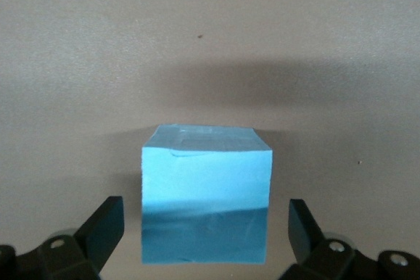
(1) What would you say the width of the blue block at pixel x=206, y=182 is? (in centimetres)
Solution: 6 centimetres, roughly.
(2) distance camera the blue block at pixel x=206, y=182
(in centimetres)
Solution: 12 centimetres.
